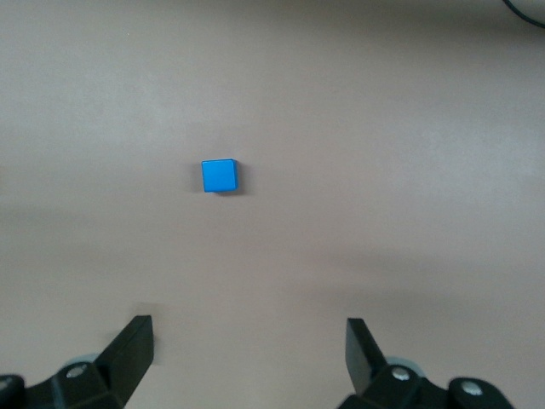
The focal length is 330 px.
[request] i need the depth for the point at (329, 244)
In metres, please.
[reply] 0.578 m
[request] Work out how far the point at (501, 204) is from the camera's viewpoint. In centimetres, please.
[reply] 57.3 cm
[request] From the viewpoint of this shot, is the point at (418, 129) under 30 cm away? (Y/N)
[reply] N
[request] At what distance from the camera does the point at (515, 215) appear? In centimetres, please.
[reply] 57.5 cm
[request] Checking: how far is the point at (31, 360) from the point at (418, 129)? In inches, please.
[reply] 31.6 in
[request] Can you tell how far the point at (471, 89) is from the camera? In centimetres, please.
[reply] 54.9 cm
